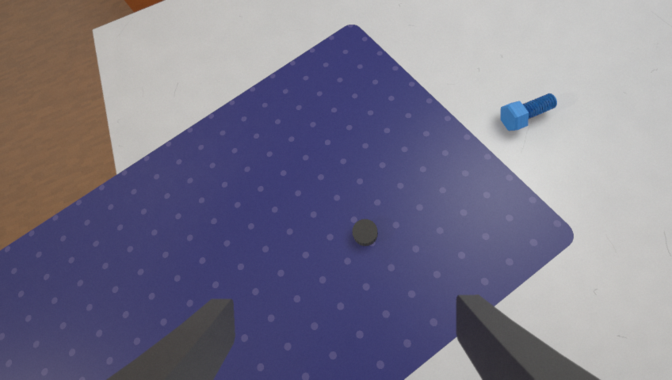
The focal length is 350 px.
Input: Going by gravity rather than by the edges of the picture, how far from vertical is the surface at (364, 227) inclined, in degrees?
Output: 90°
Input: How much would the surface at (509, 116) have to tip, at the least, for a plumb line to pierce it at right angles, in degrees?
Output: 89°
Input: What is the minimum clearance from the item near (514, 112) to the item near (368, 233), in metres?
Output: 0.161 metres
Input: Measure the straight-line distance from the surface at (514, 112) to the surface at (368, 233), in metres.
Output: 0.176 metres
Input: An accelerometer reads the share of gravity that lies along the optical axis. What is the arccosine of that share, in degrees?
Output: 22°
